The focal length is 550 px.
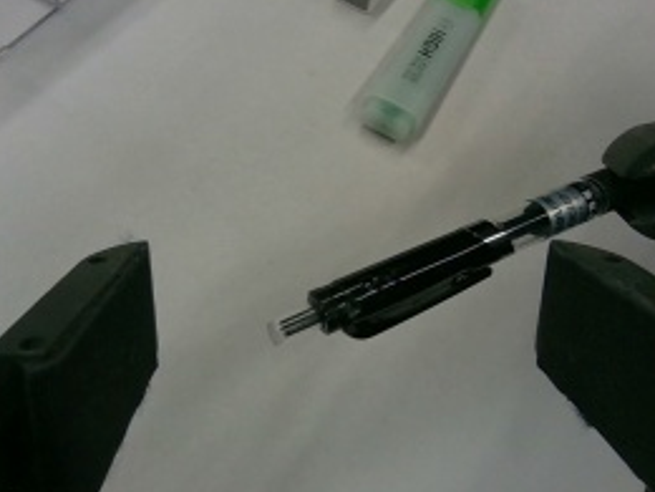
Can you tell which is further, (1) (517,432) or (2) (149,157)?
(2) (149,157)

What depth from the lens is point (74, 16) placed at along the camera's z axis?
0.766 ft

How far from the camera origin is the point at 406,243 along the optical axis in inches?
8.21

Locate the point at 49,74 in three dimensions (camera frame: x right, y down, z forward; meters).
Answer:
(-0.115, -0.071, 0.218)

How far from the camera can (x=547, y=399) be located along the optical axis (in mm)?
190

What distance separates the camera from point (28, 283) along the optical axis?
0.588 feet

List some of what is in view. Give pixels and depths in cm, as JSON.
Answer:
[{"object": "black pen", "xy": [427, 276], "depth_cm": 12.9}]

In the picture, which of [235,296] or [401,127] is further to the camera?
[401,127]

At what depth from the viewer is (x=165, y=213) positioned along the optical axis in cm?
19.9

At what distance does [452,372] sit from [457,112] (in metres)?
0.115

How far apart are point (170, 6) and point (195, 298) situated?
14.3cm

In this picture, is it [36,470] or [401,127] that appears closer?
[36,470]

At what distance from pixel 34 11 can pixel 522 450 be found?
0.262 meters

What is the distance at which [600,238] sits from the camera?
22.3 centimetres

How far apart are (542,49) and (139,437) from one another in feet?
0.806

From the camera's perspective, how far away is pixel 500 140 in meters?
0.238

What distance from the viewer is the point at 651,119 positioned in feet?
0.842

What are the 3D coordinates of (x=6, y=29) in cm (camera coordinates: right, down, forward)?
(-13.8, -9.3, 22.5)
